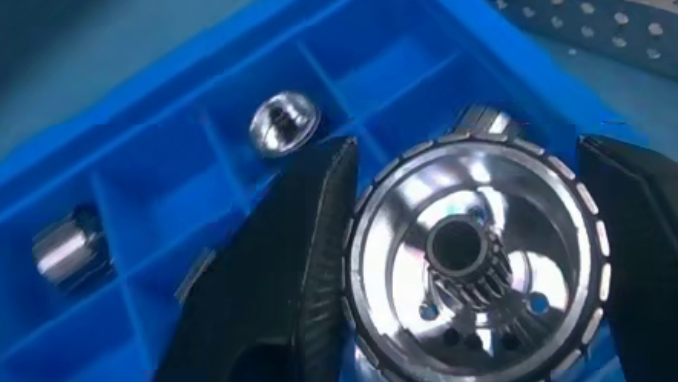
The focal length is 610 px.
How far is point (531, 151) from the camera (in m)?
0.090
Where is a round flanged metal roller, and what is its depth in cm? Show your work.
Pixel: (480, 269)
Edges: (345, 270), (609, 270)
Size in the image = 609 - 345 = 264 px
Physical size ≈ 3.7 cm
Distance = focal length · physical size / size in the image = 610 · 3.7 / 264 = 8.5 cm
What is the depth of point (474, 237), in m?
0.086
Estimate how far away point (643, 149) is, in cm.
9.5
